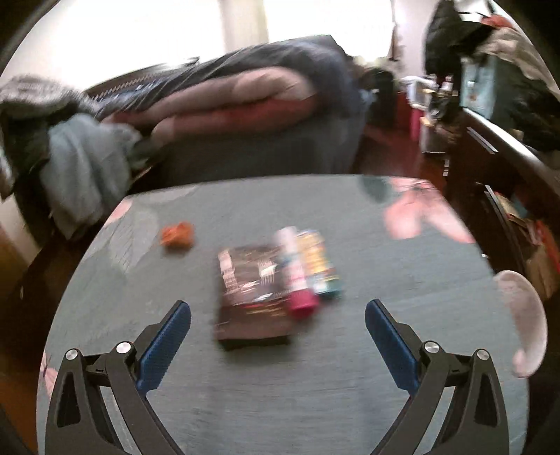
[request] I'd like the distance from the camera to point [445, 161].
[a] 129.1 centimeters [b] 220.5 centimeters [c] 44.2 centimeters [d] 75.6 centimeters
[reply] [a]
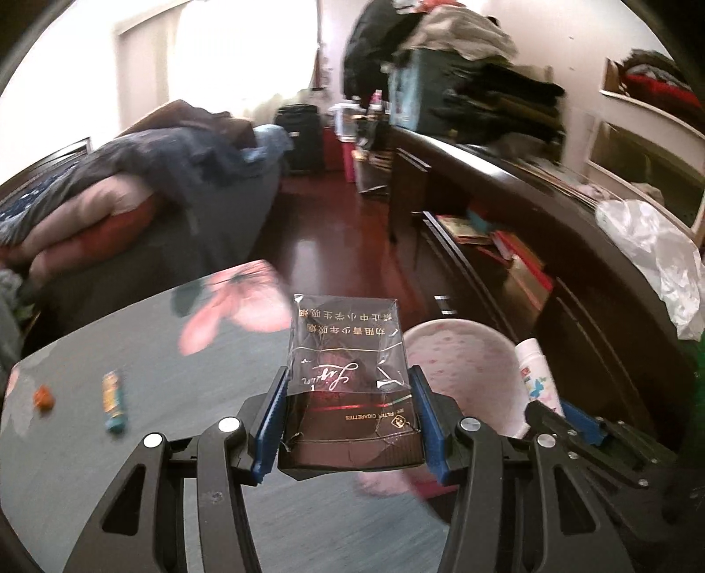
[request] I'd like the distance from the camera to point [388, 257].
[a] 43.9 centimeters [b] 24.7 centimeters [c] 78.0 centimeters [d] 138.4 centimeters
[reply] [d]
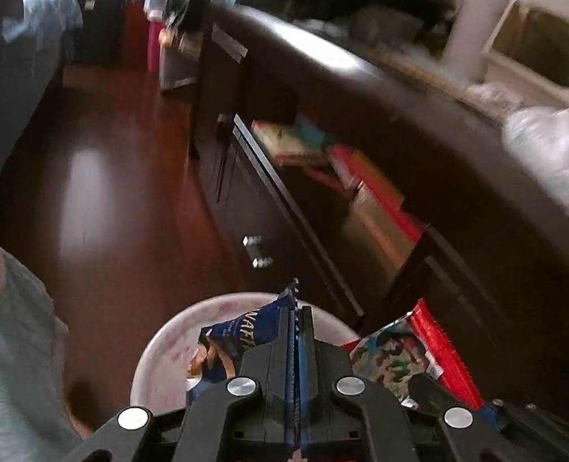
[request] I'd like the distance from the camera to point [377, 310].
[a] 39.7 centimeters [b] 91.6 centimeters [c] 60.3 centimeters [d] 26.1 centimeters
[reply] [a]
